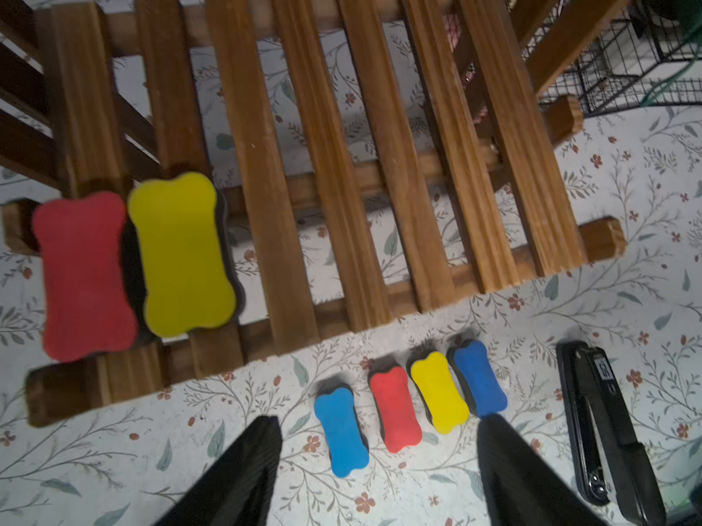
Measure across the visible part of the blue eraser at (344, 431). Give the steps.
Actual size ≈ 3.1 cm
Endpoints: (325, 437), (359, 427)
Size in the image = √((359 − 325)² + (437 − 427)²) = 35 px
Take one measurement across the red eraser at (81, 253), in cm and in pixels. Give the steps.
Actual size ≈ 6.5 cm
Endpoints: (76, 199), (92, 352)
Size in the image = √((92 − 76)² + (352 − 199)²) = 154 px
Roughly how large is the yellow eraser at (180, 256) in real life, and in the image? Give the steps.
Actual size ≈ 6.6 cm
Endpoints: (167, 181), (194, 328)
Size in the image = √((194 − 167)² + (328 − 181)²) = 149 px
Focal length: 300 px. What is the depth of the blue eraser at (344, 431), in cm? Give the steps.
Depth = focal length × actual size / size in the image = 300 × 3.1 / 35 = 26.6 cm
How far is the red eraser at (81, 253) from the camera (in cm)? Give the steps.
Depth = focal length × actual size / size in the image = 300 × 6.5 / 154 = 12.7 cm
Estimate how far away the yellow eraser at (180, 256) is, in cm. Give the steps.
Depth = focal length × actual size / size in the image = 300 × 6.6 / 149 = 13.3 cm
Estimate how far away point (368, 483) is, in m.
0.285
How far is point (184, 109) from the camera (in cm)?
16.1
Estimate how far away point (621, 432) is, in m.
0.273
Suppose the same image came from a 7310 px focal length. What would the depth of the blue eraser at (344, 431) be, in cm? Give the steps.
Depth = focal length × actual size / size in the image = 7310 × 3.1 / 35 = 647.5 cm
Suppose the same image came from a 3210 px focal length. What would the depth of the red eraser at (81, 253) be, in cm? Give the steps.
Depth = focal length × actual size / size in the image = 3210 × 6.5 / 154 = 135.5 cm
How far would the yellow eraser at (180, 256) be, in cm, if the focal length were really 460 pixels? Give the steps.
Depth = focal length × actual size / size in the image = 460 × 6.6 / 149 = 20.4 cm
